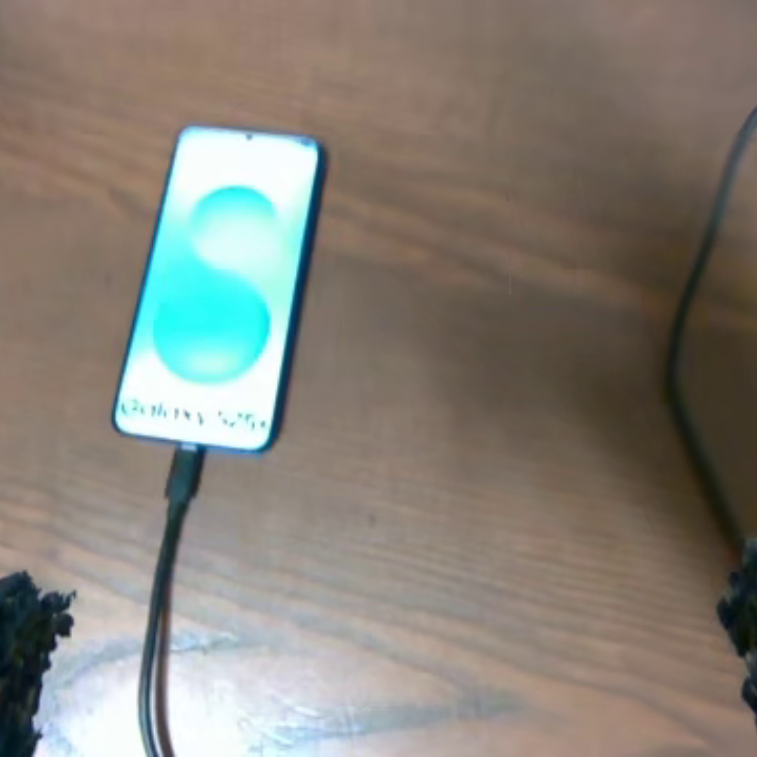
How far must the arm move sideways so the gripper is aligned with the phone at <219, 297>? Measure in cm.
7.0 left

